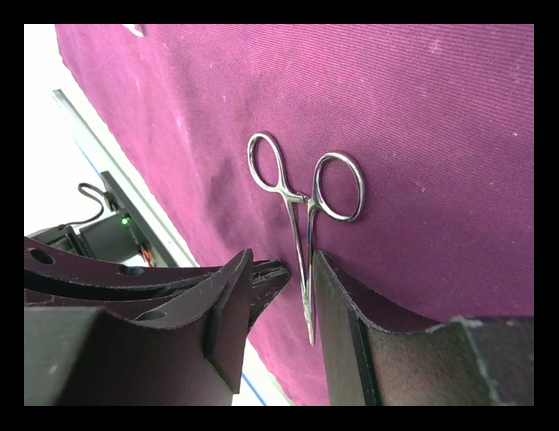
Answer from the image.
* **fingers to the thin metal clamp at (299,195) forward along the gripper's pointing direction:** 1.5 cm
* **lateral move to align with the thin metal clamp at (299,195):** 0.8 cm right
